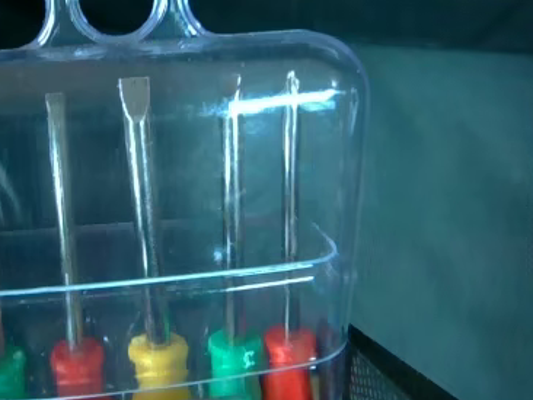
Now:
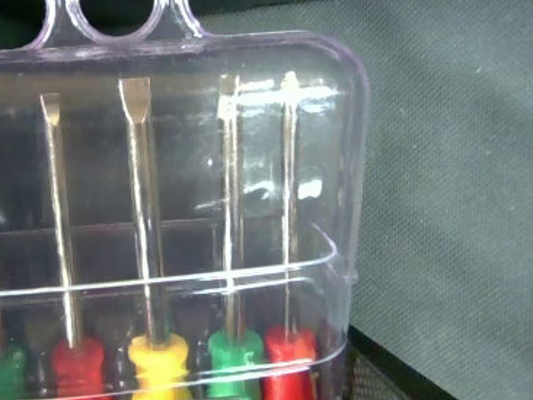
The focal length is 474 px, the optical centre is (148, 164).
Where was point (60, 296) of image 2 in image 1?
moved
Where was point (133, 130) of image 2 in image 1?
moved
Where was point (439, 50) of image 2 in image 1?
[394, 75]
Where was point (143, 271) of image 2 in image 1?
moved
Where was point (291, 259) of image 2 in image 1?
moved
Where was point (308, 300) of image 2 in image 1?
moved
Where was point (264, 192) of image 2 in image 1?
moved
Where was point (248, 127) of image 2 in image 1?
moved
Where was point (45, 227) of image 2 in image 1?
moved
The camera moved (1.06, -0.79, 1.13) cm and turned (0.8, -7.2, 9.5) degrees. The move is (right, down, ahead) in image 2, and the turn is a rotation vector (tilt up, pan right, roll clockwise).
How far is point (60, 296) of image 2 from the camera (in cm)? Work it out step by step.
Match in image 1: it moved, so can't triangulate
Depth ≈ 6.8 cm
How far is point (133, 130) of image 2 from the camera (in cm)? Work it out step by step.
Match in image 1: it moved, so can't triangulate
Depth ≈ 6.3 cm
